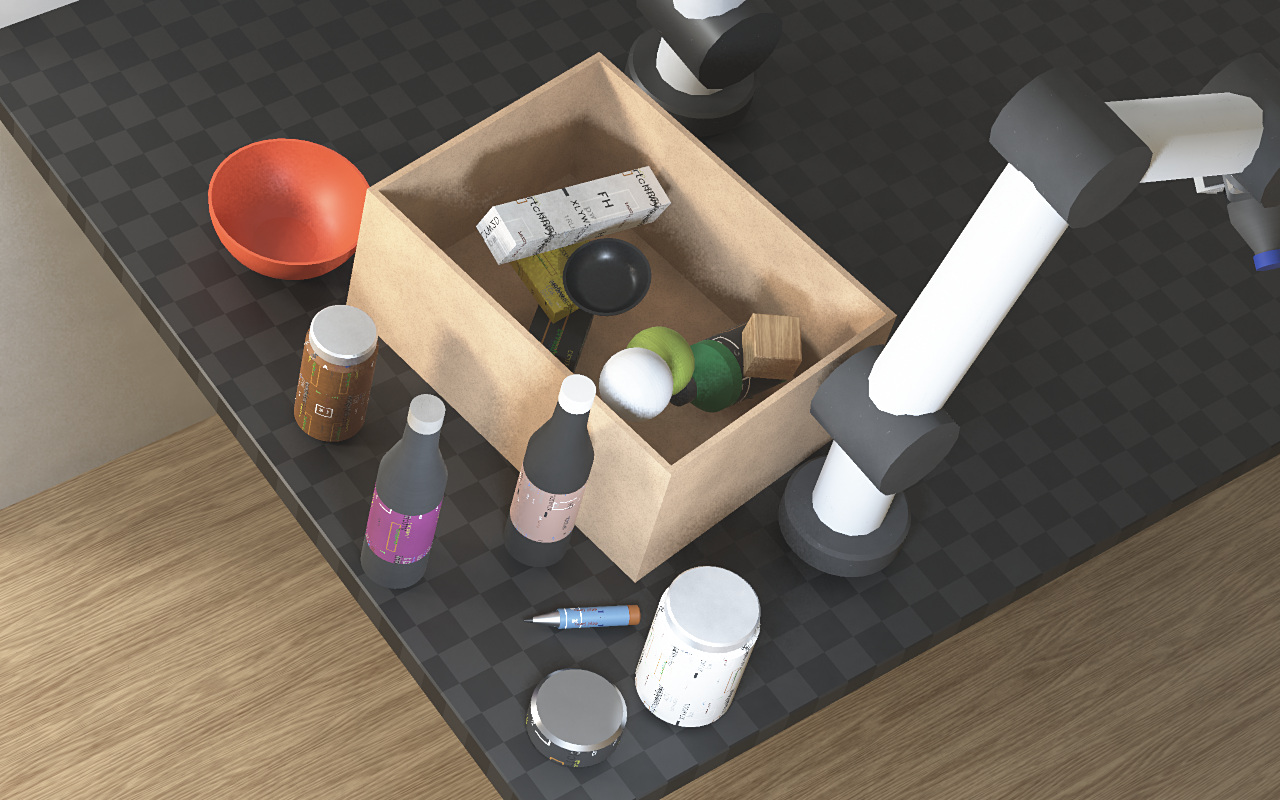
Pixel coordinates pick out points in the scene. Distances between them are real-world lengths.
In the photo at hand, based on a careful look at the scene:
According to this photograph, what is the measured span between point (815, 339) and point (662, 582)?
11.53 inches

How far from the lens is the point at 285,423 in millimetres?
2838

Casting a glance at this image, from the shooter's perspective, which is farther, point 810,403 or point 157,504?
point 157,504

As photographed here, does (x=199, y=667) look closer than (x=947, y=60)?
No

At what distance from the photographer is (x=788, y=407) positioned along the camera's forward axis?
2782 millimetres

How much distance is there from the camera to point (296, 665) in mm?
3691

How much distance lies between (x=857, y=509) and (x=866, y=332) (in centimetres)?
16.2

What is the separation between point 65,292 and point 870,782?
1133 millimetres

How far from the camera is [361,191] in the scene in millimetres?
2953

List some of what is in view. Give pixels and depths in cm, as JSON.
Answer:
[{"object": "bowl", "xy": [288, 207], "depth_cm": 298.6}]

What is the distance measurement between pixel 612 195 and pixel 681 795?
3.354ft

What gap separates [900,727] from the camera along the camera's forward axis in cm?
380.1

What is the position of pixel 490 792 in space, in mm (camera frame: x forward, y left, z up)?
(3636, 177, -465)

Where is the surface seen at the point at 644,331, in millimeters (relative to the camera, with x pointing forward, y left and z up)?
(2807, -4, 63)

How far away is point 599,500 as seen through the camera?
2778 mm

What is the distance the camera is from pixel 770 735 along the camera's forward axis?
2.759 metres

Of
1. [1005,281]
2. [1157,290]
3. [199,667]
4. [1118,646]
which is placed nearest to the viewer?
[1005,281]

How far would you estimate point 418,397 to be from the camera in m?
2.593
